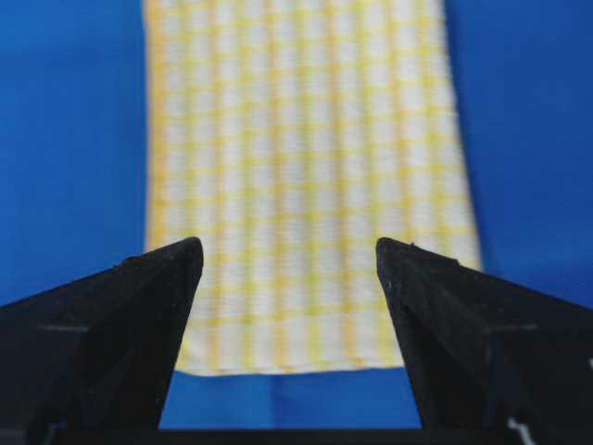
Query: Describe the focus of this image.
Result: Soft and slightly blurry
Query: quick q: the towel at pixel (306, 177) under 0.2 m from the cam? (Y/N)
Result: N
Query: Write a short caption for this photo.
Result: A pale cloth with a yellow checked pattern lies flat below a gripper's two black fingers.
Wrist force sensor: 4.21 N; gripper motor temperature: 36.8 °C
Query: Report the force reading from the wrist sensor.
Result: The wrist force sensor reads 4.21 N.
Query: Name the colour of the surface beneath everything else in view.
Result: Blue
